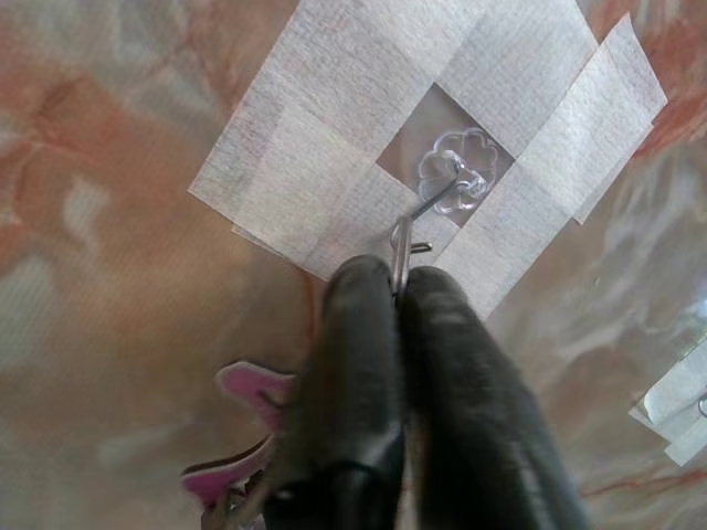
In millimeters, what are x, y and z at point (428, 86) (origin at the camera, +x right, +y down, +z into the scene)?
(18, -42, 105)

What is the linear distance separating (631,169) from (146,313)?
0.470 ft

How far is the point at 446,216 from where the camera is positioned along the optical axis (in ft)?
0.405

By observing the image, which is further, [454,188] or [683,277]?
[683,277]

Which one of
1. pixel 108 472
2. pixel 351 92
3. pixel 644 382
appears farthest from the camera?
pixel 644 382

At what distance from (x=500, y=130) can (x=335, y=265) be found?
0.184 feet

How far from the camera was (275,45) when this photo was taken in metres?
0.093

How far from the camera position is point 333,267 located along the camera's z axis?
12.0 centimetres

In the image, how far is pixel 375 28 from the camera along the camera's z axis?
0.096m

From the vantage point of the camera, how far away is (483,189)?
12.2cm

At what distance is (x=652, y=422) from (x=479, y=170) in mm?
181

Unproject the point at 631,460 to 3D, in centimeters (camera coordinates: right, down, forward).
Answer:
(14.6, 10.3, 23.1)

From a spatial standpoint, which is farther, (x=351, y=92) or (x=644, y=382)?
(x=644, y=382)

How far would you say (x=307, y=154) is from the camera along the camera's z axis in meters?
0.105

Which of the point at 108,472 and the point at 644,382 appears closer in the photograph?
the point at 108,472

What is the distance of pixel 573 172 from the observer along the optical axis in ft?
0.426

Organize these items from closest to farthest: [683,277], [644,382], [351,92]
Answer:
1. [351,92]
2. [683,277]
3. [644,382]

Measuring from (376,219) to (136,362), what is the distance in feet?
0.236

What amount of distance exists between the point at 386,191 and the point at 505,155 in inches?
1.35

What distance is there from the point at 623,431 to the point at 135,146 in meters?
0.238

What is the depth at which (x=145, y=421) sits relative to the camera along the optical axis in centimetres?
12.4

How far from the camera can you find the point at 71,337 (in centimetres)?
10.5

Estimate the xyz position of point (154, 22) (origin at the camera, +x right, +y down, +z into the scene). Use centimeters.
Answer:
(-3.8, -4.6, 8.4)
